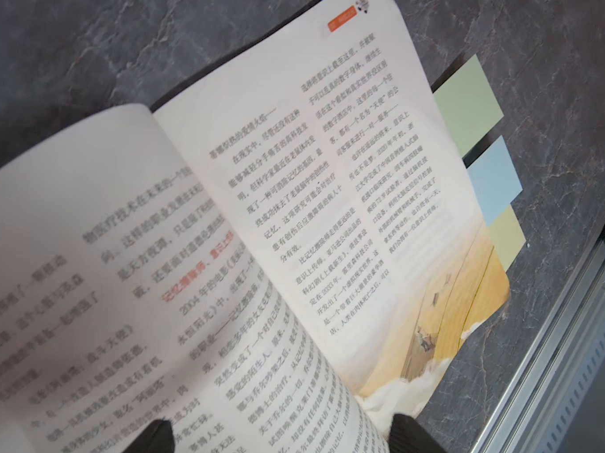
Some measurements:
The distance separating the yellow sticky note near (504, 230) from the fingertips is 27.7 cm.
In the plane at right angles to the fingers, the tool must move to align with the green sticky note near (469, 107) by 14.3 cm to the right and 8.5 cm up.
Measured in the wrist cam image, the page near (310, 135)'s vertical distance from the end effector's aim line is 7.1 cm up.
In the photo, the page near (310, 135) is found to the right of the gripper.
